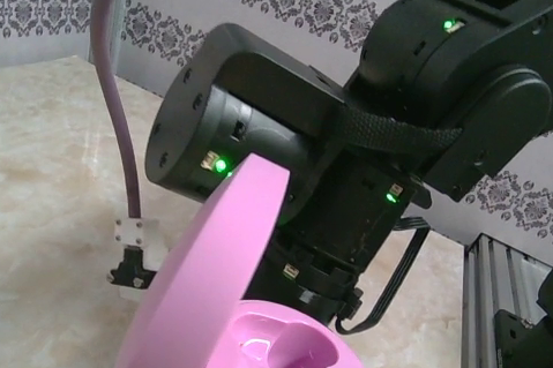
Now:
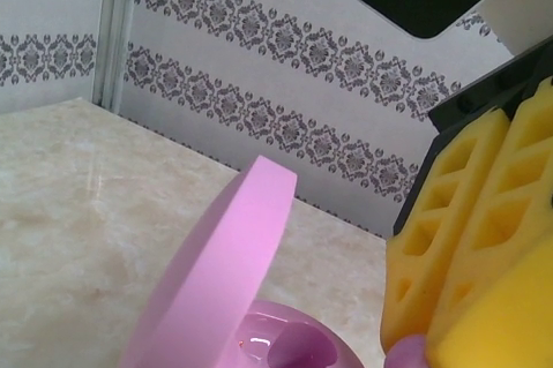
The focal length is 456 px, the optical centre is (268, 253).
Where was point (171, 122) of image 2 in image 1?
[170, 84]
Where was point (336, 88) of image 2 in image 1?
[340, 49]
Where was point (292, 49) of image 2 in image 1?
[296, 6]
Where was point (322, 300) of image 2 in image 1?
hidden
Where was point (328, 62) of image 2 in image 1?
[333, 21]
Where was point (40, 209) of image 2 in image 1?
[31, 163]
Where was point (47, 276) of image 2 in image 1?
[36, 229]
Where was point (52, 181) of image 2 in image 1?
[44, 137]
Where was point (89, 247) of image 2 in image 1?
[80, 202]
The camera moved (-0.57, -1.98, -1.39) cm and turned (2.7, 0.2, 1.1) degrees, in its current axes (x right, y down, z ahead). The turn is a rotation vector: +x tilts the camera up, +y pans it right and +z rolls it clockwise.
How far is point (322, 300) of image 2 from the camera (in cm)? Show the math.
Same point in image 1: hidden, so can't triangulate
Depth ≈ 52.4 cm
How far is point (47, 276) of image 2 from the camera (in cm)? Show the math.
Same point in image 1: (36, 229)
Lens distortion: small
Without the rotation = (36, 229) rotated by (-2.7, -0.2, -1.1) degrees = (34, 255)
Shift in y = 255 - 276 = -21 px
Pixels from centre = 255 - 253 = 2 px
Depth = (focal length × move down - pixels from centre × move ahead) / shift = (456 × (-1.98) - 2 × (-1.39)) / (-21) = (-902.88 - (-2.78)) / (-21) = -900.1 / (-21) = 42.9 cm
